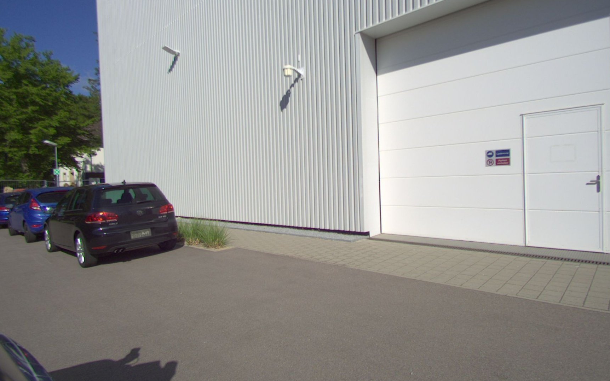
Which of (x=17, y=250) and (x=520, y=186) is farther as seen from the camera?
(x=17, y=250)

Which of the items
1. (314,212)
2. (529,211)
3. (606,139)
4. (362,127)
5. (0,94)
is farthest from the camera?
(0,94)

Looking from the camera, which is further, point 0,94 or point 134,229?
point 0,94

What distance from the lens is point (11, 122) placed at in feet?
85.7

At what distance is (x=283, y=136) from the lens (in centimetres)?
926

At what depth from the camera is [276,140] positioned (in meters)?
9.46

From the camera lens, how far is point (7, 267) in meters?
6.89

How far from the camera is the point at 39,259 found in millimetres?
7372

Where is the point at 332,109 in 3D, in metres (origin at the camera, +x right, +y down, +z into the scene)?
(0.65, -1.83, 8.11)

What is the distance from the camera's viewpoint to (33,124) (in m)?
30.6

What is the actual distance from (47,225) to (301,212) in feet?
19.6

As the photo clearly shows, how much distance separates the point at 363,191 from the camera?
760cm

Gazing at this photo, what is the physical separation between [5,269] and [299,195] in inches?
240

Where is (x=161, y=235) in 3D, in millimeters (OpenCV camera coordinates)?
(-2722, 844, 6752)

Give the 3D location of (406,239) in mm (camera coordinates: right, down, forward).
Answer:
(2188, 1017, 7582)

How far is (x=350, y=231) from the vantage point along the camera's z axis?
810cm

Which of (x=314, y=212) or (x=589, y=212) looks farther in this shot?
(x=314, y=212)

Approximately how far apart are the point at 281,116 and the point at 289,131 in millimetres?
509

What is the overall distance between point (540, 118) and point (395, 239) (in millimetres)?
3449

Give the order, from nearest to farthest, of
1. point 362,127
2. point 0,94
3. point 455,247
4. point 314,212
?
1. point 455,247
2. point 362,127
3. point 314,212
4. point 0,94

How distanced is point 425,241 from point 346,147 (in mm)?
2571

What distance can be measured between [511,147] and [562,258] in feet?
6.42

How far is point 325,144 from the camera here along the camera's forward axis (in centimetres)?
827
